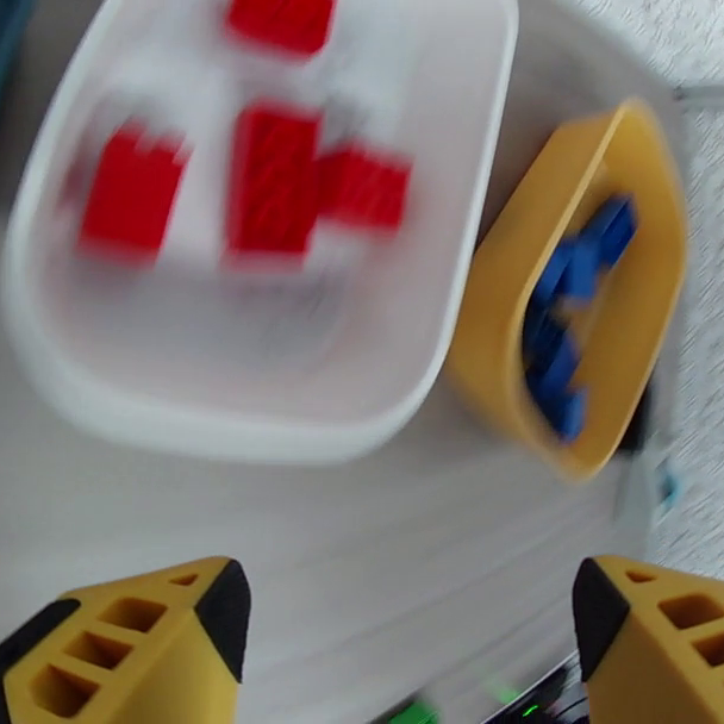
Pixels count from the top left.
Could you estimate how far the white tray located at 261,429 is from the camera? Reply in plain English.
The depth of the white tray located at 261,429 is 15.3 centimetres.
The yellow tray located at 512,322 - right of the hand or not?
yep
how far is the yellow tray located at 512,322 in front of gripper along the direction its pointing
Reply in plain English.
The axial distance from the jaws to the yellow tray located at 512,322 is 14.8 centimetres.
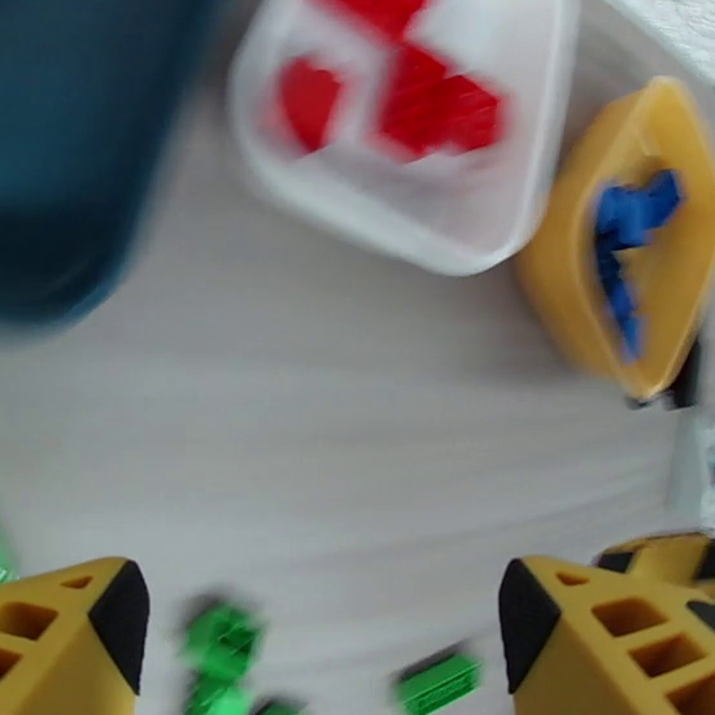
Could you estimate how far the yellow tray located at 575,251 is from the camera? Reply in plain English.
The depth of the yellow tray located at 575,251 is 28.0 centimetres.
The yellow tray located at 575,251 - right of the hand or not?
yep
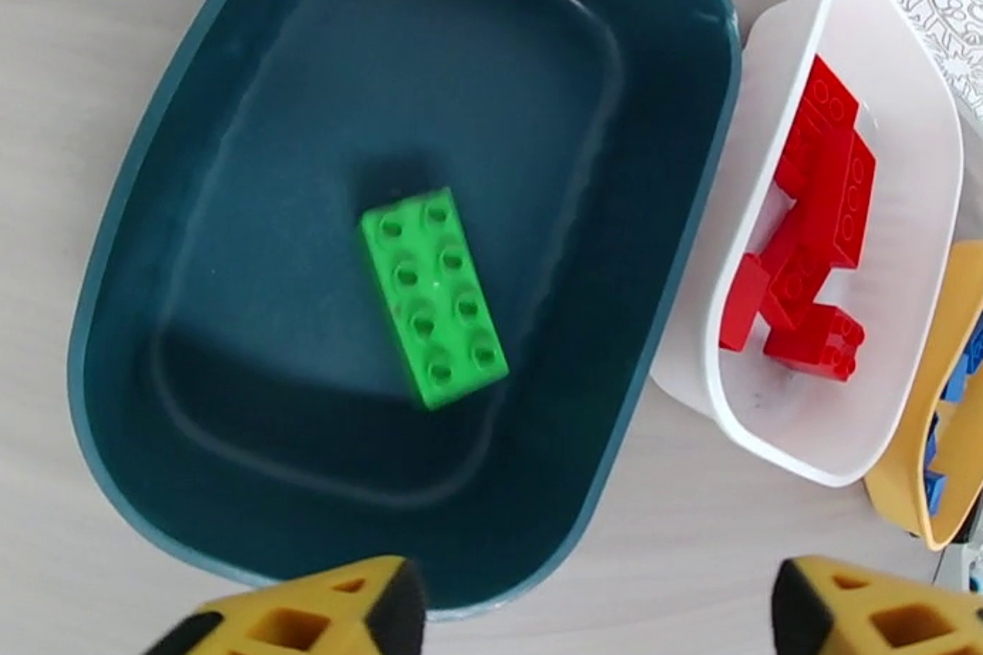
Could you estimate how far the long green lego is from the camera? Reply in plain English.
The depth of the long green lego is 18.5 centimetres.
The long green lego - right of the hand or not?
nope
